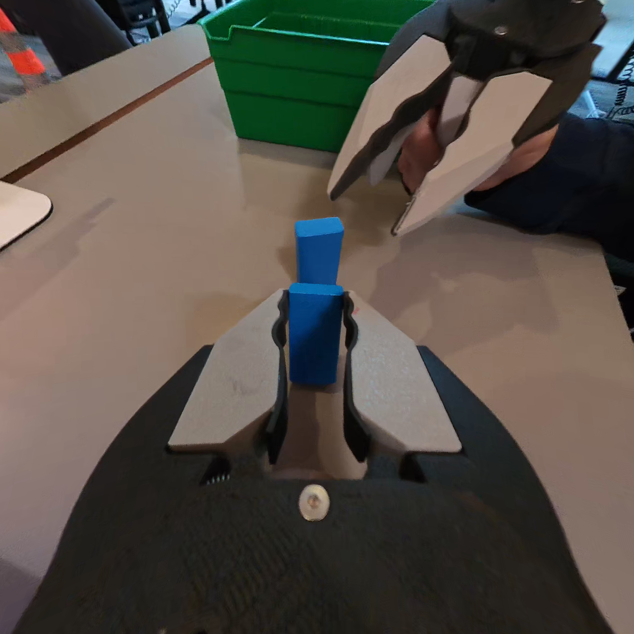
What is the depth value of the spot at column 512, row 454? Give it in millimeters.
62 millimeters

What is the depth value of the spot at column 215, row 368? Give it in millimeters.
84 millimeters

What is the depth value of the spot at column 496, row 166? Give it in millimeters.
125 millimeters

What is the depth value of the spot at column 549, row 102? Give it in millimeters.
123 millimeters

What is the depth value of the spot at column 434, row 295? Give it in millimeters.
217 millimeters

